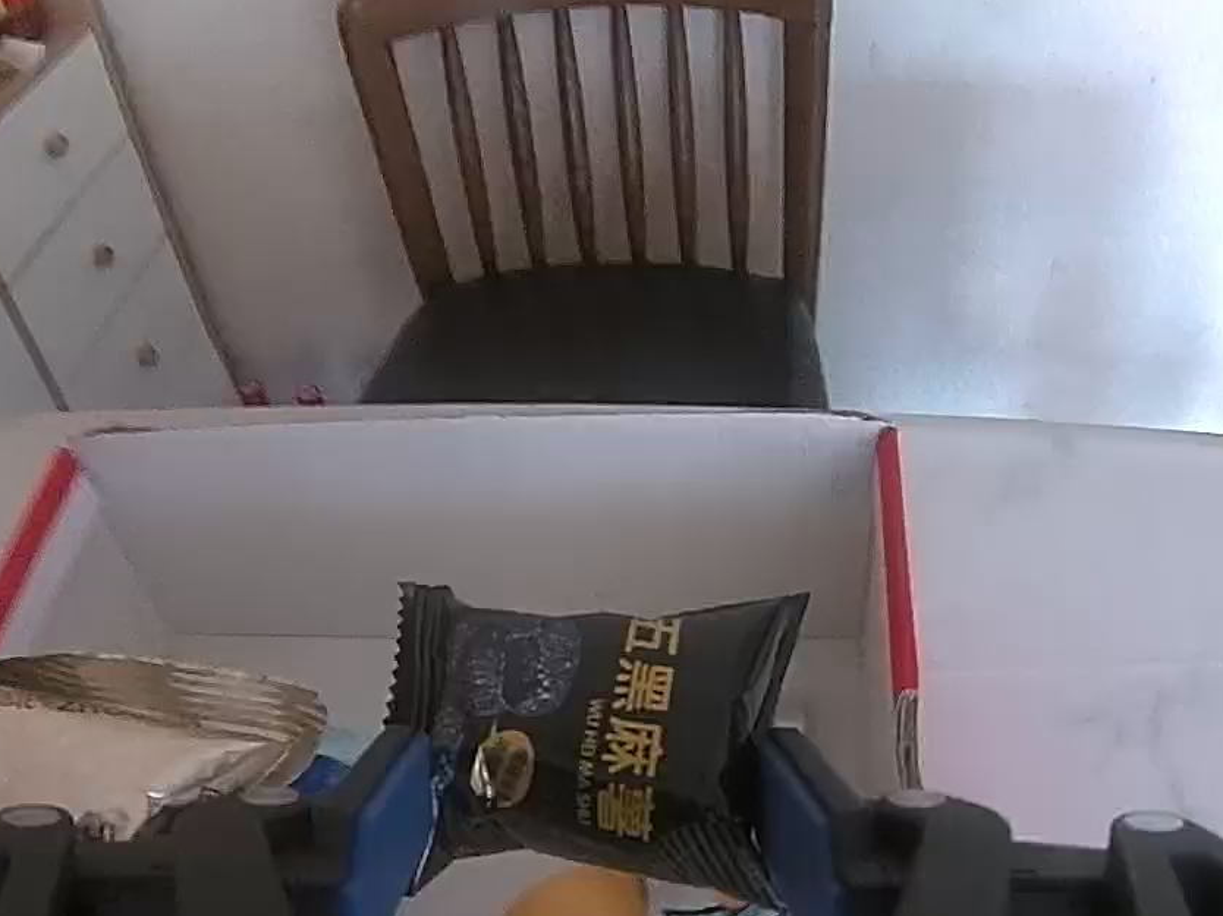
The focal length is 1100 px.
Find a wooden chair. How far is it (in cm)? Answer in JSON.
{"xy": [593, 154], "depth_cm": 107.8}
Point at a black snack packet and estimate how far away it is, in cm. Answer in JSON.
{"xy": [604, 726], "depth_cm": 14.4}
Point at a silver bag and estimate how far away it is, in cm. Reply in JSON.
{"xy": [107, 742], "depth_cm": 19.5}
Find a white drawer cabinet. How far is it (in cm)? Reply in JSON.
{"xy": [5, 226], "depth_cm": 88.2}
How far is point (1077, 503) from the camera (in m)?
0.429
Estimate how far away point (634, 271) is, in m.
1.134
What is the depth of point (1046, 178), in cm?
106.1
